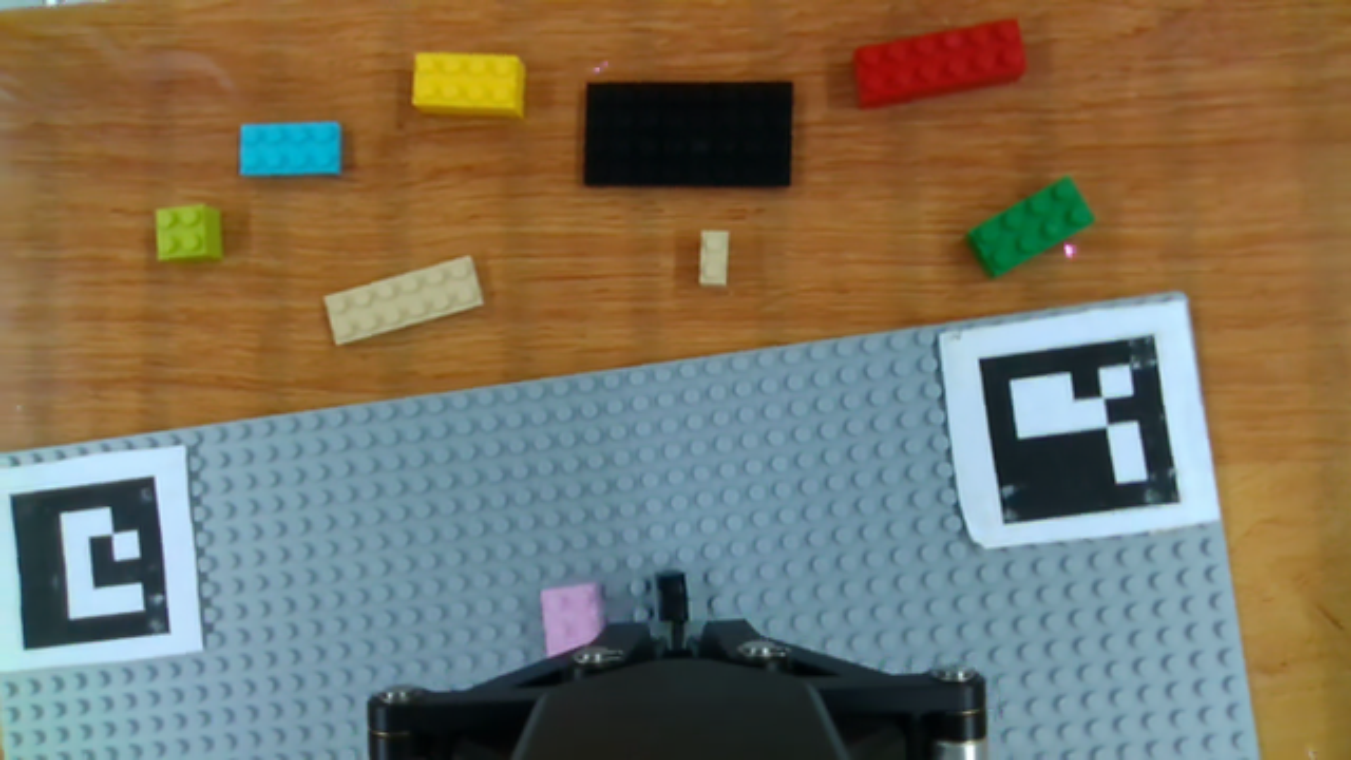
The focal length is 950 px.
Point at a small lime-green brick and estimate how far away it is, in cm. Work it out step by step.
Location: (191, 222)
Edge pixels: (189, 207), (189, 260)
Size in the image = 260 − 207 = 53 px
Physical size ≈ 1.7 cm
Depth = focal length × physical size / size in the image = 950 × 1.7 / 53 = 30.5 cm
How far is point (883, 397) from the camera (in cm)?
28.8
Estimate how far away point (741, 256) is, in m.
0.30
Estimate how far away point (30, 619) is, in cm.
31.1
